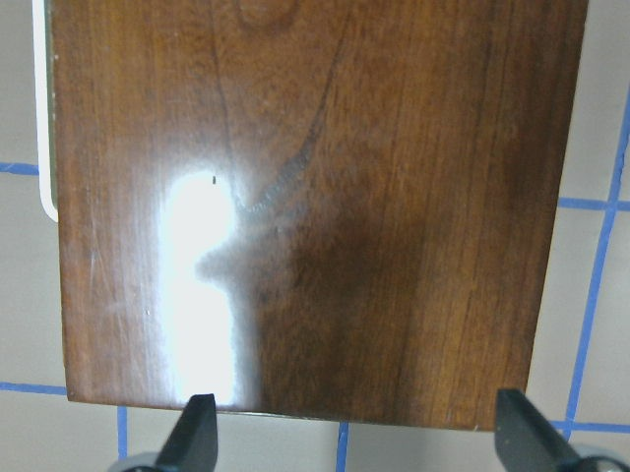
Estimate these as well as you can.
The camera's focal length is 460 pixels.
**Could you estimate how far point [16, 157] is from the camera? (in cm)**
I'd say 44.5 cm.

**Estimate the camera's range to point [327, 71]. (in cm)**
22.2 cm or so.

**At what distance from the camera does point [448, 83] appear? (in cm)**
Looks like 22.2 cm.

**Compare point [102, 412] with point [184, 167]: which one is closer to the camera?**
That's point [184, 167].

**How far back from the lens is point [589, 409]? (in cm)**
I'd estimate 49.1 cm.

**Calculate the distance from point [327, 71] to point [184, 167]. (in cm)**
I'd say 8.6 cm.

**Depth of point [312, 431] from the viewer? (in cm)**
49.3 cm or so.

